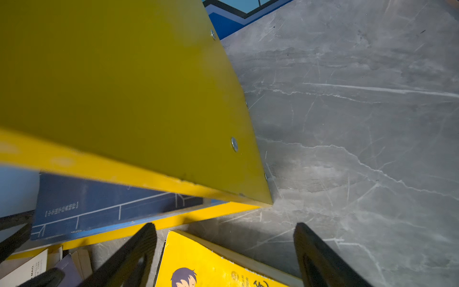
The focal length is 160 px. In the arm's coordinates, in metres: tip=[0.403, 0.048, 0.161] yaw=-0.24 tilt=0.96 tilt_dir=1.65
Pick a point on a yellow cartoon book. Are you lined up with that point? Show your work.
Yellow cartoon book: pixel (196, 263)
Spot straight below the gripper: (267, 222)
Error right in the image ≈ -0.087 m
Error up in the image ≈ -0.043 m
Image right, in the arm's axes = (cos(yaw), sin(yaw)) = (cos(-0.24), sin(-0.24)) = (0.971, -0.238)
Image up, in the arm's axes = (-sin(yaw), cos(yaw)) = (0.238, 0.971)
Move = error right * image right + error up * image up = -0.087 * (0.971, -0.238) + (-0.043) * (0.238, 0.971) = (-0.095, -0.021) m
Target = tip + move = (0.403, 0.048) + (-0.095, -0.021) = (0.308, 0.027) m
Length of the move = sqrt((-0.095)^2 + (-0.021)^2) = 0.097 m
Lined up (within 0.02 m)? 0.097 >= 0.02, so no
